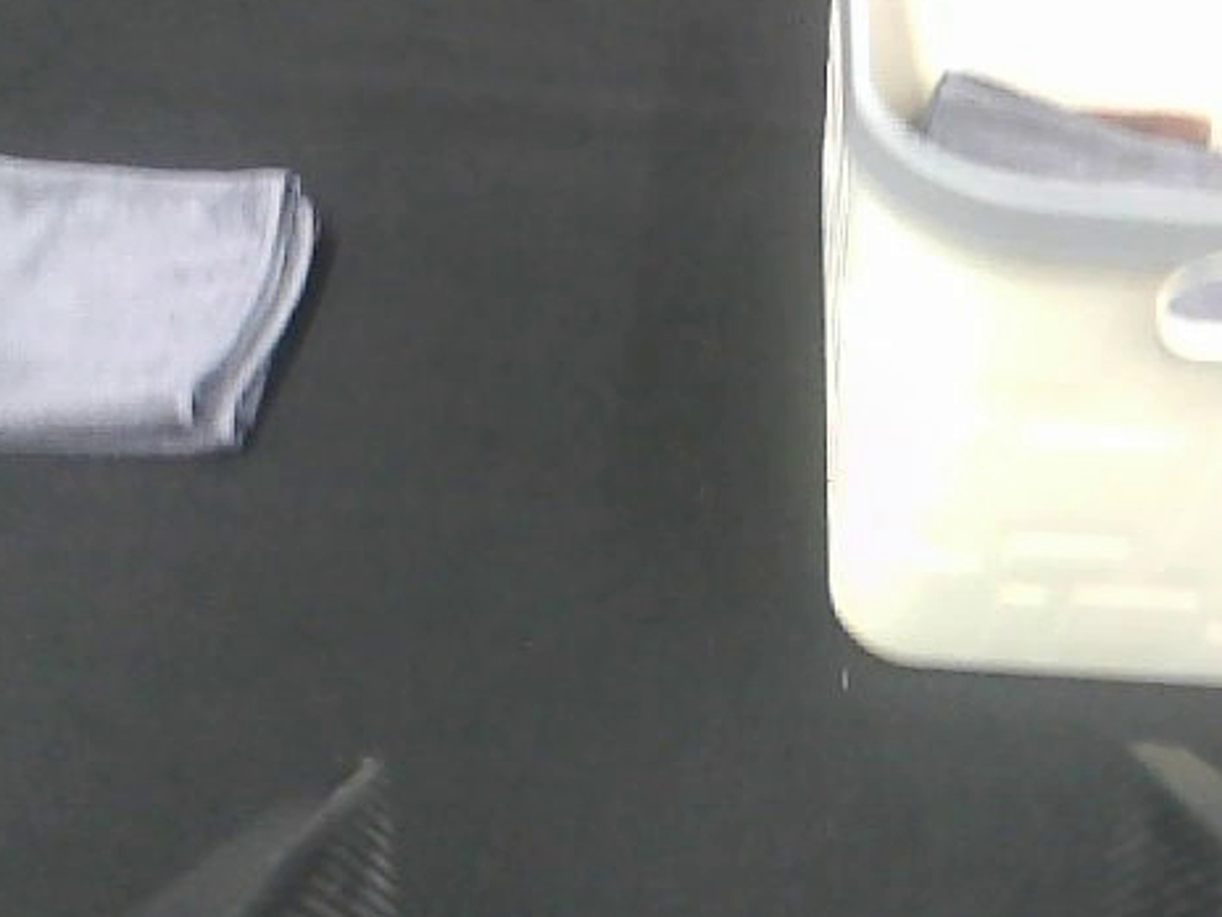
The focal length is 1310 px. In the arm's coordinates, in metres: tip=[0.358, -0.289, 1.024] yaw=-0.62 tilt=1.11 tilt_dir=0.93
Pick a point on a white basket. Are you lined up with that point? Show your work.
White basket: at (1165, 499)
Going straight down, the gripper lands: below the picture
Error right in the picture ≈ 0.139 m
Error up in the picture ≈ 0.207 m
Picture right, in the arm's axes = (cos(yaw), sin(yaw)) = (cos(-0.62), sin(-0.62)) = (0.814, -0.581)
Picture up, in the arm's axes = (-sin(yaw), cos(yaw)) = (0.581, 0.814)
Move = error right * picture right + error up * picture up = 0.139 * (0.814, -0.581) + 0.207 * (0.581, 0.814) = (0.233, 0.088) m
Goal = tip + move = (0.358, -0.289) + (0.233, 0.088) = (0.591, -0.201) m
Distance to move = sqrt(0.233^2 + 0.088^2) = 0.249 m
Lined up (within 0.02 m)? 0.249 >= 0.02, so no
